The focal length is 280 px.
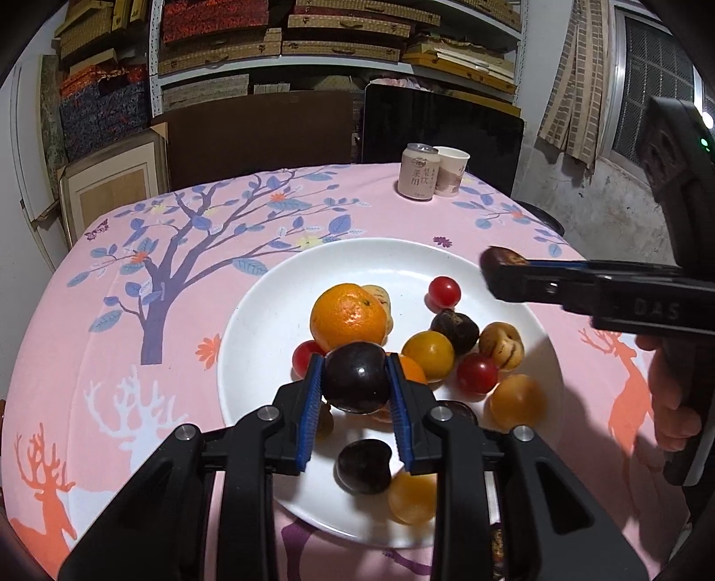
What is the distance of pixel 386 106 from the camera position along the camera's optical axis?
0.971 meters

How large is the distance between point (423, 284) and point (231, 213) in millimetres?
293

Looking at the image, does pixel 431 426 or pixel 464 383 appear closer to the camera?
pixel 431 426

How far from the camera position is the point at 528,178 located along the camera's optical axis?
1.342 meters

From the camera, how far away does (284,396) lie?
90 mm

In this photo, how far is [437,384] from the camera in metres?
0.190

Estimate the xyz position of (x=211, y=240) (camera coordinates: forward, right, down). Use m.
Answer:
(0.310, -0.180, -0.068)

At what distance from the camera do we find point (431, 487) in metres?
0.103

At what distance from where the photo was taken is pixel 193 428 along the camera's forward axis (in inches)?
2.54

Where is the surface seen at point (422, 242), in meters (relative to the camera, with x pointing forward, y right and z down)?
(0.343, 0.090, -0.067)

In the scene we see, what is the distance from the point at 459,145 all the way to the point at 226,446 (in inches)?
58.44

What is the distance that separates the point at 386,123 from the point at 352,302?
1.153m

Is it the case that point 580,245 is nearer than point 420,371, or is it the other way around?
point 420,371

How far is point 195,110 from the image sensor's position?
0.809 m

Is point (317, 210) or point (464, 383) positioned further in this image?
point (317, 210)

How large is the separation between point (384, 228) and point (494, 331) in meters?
0.218

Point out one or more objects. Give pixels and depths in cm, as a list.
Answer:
- dark plum [356,378]: 10.2 cm
- white plate [264,313]: 20.4 cm

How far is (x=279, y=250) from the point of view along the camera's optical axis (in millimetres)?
306
